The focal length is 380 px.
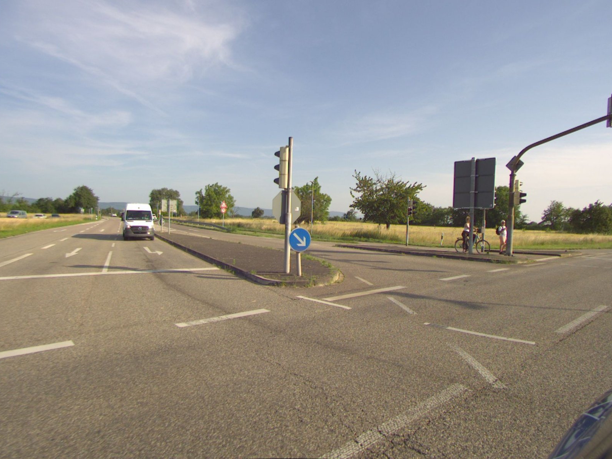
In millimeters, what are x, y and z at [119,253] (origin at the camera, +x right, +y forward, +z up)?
(-8421, 16792, -1019)

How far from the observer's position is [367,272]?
1179cm

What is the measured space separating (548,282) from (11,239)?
30.3 metres

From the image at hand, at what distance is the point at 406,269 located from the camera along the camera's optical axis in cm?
1264

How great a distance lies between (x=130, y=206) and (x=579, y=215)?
2779 inches

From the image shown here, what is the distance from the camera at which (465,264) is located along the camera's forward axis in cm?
1434

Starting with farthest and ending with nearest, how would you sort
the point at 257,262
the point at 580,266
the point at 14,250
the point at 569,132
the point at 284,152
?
the point at 14,250 > the point at 569,132 > the point at 580,266 > the point at 257,262 > the point at 284,152

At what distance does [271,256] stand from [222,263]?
2.11 meters

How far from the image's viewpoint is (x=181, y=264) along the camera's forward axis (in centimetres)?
1305

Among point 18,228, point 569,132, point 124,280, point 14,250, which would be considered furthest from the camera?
point 18,228

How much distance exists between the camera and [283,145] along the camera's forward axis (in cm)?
1043

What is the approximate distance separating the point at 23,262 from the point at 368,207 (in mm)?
38176

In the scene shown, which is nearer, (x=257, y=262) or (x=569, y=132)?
(x=257, y=262)

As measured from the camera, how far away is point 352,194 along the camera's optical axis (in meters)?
45.0

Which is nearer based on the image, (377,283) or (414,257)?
(377,283)

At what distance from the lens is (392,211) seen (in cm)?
4663

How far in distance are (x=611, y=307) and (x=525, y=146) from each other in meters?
11.8

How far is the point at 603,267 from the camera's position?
14.3m

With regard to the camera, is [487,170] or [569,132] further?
[487,170]

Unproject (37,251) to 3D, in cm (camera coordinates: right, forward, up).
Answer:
(-1245, 1708, -98)

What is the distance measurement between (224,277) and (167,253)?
314 inches

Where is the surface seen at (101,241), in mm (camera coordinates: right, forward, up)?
(-13006, 23587, -752)

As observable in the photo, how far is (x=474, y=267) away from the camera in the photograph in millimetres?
13507
